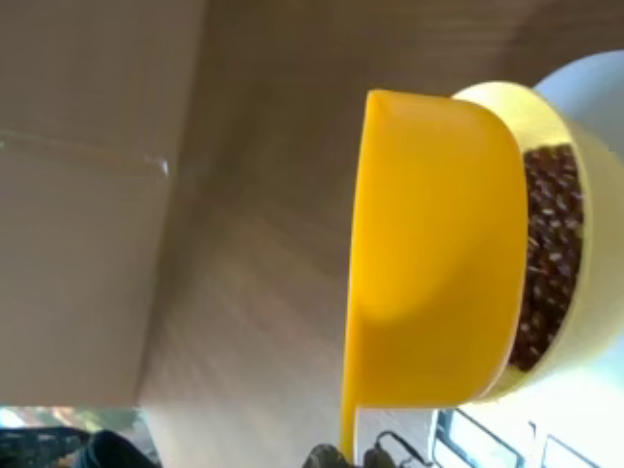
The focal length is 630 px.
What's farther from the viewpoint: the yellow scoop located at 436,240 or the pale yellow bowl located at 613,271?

The pale yellow bowl.

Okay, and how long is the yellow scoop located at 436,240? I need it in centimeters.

Approx. 5.6 centimetres.

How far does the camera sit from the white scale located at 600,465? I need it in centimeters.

Approx. 24.2 centimetres.

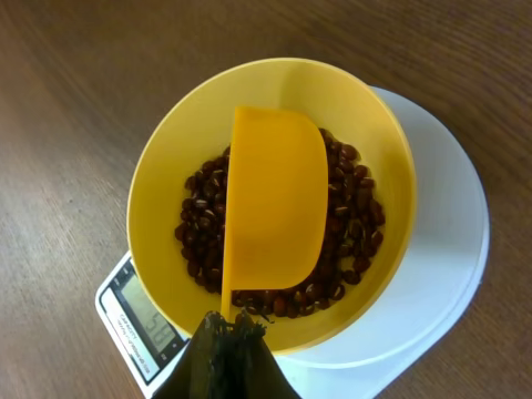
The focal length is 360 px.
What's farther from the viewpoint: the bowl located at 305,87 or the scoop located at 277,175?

The bowl.

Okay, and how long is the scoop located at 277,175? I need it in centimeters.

Approx. 5.6 centimetres.

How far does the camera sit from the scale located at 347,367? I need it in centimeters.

Approx. 15.8 centimetres.

